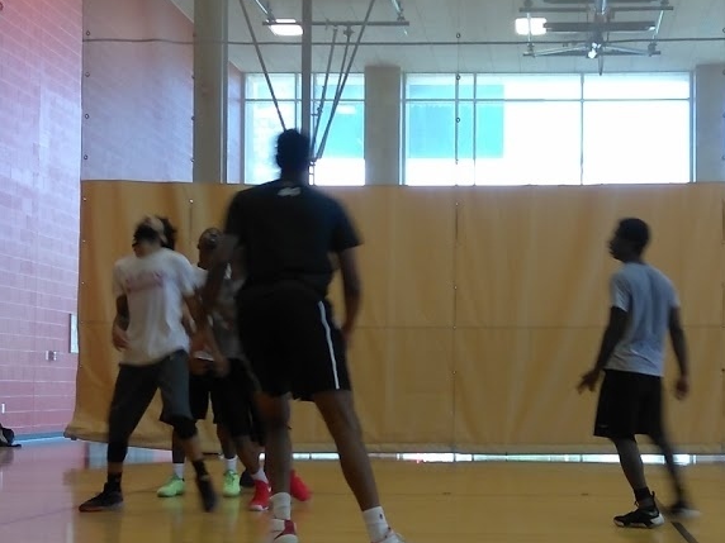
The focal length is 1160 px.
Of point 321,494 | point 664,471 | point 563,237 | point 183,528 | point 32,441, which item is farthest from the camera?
point 32,441

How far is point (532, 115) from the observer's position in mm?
11358

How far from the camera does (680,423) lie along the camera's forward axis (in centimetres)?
1121

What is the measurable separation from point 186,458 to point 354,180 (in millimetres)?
4607

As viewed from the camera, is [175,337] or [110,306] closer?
[175,337]

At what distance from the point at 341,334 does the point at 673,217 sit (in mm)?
7673

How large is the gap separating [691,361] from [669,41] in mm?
3295

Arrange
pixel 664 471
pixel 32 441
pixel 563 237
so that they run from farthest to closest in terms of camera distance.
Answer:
pixel 32 441 → pixel 563 237 → pixel 664 471

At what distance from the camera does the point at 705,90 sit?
11508 millimetres

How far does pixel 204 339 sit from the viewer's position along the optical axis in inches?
209

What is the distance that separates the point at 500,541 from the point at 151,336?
2.43m

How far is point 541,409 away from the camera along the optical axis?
11.4 metres

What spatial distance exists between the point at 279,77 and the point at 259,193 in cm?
750

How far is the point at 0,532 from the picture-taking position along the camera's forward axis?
589 cm

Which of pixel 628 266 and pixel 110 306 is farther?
pixel 110 306

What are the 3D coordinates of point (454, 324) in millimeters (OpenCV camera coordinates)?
(933, 540, 11658)

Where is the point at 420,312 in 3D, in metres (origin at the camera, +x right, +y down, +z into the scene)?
(0.59, 0.41, 11.72)

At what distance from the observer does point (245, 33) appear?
11922mm

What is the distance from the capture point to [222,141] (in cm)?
1190

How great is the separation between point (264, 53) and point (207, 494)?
5937 millimetres

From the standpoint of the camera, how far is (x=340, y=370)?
14.2 feet

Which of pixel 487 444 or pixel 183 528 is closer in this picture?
pixel 183 528

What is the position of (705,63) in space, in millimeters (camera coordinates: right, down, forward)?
(3486, -2120, 11558)
